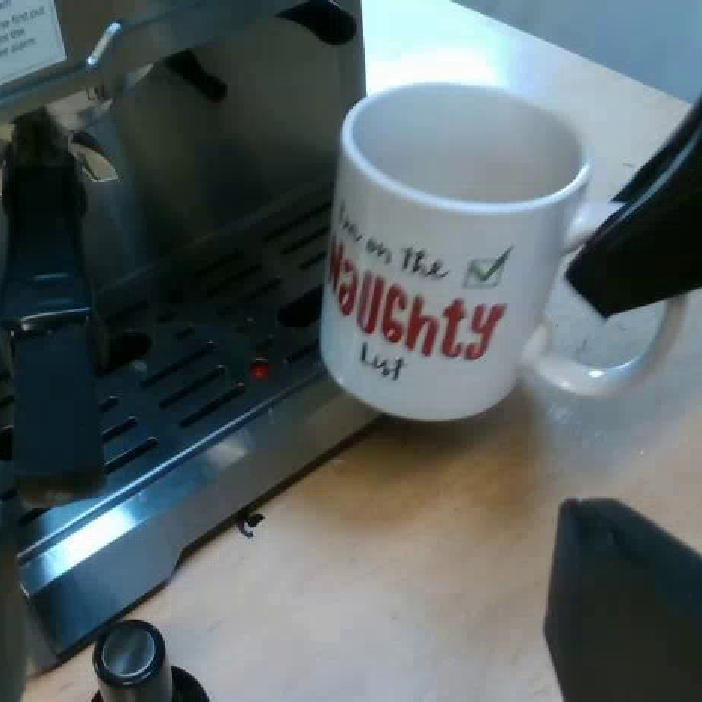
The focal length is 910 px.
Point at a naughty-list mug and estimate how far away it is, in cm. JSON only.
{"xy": [427, 277], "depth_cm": 29.2}
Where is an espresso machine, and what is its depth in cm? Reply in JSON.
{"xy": [215, 171], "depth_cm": 46.0}
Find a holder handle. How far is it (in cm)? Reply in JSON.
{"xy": [50, 351], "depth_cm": 23.1}
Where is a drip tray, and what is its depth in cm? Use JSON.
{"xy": [168, 385], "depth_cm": 41.0}
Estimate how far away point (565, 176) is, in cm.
31.3
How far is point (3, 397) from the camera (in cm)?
40.7
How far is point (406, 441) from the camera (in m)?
0.458
